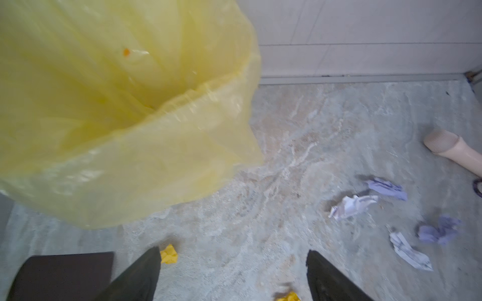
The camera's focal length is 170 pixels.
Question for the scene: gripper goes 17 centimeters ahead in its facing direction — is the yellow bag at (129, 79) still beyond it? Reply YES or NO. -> YES.
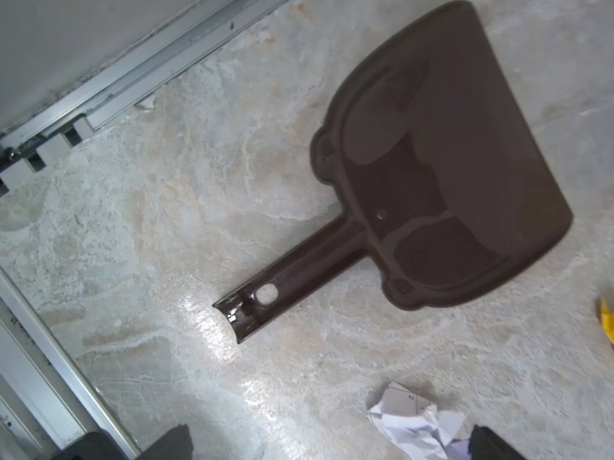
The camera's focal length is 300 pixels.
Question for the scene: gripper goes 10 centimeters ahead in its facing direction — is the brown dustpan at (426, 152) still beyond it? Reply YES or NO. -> YES.
